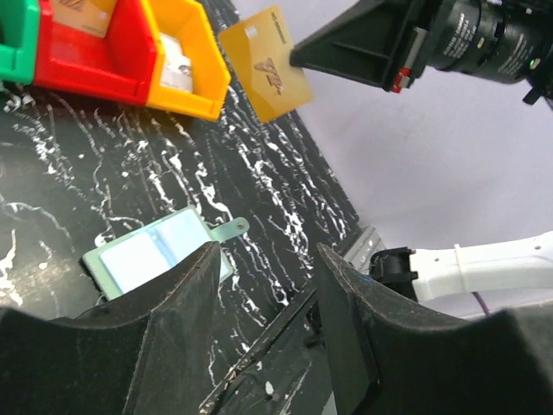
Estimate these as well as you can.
As pictured, is the green bin at (20,15) to the right or the left of the gripper fingers? left
Looking at the picture, would you say the red bin at (123,60) is left or right of the green bin at (20,15)? right
Toward the green bin at (20,15), how far does the gold credit card at (257,45) need to go in each camera direction: left/right, up/down, forward/back? [cm] left: 21.9 cm / up: 4.3 cm / forward: 3.1 cm
With the camera as the reference point, is the red bin at (123,60) closer or farther than the gold credit card? farther
